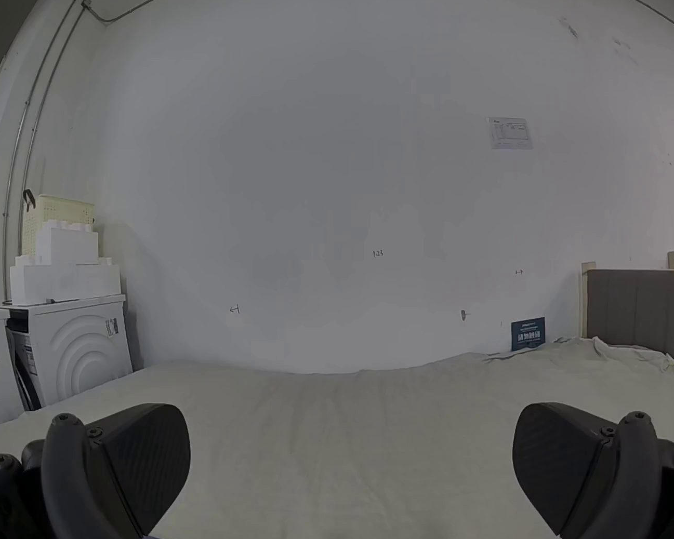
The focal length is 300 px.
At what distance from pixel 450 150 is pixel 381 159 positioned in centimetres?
31.1

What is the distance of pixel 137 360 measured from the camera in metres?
1.340

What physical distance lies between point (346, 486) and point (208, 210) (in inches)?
48.51

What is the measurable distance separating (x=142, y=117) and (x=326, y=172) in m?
1.204

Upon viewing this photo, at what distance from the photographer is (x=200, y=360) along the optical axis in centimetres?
128.6

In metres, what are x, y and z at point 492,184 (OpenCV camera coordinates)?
(0.670, -0.367, 1.123)

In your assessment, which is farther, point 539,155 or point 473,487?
point 539,155

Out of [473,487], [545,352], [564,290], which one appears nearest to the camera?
[473,487]

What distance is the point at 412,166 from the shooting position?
45.87 inches

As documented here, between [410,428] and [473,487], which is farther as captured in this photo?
[410,428]

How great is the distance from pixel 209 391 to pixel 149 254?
0.821 m

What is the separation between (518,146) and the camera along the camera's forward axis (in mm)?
1102

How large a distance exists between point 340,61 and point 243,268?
108.3 cm

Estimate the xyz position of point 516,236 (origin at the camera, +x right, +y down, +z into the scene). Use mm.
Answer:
(772, -142, 1113)

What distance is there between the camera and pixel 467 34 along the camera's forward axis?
43.61 inches

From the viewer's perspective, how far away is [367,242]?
46.87 inches

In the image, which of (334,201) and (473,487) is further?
(334,201)

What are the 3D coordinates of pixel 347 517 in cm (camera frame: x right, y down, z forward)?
(1.2, 40.4, 36.8)

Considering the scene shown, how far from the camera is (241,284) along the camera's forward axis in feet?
4.128

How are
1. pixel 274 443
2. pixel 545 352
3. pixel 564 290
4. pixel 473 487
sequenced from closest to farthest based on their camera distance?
1. pixel 473 487
2. pixel 274 443
3. pixel 545 352
4. pixel 564 290

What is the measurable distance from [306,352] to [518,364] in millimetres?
842

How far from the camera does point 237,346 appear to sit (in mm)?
1261

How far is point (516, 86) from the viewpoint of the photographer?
1090 mm
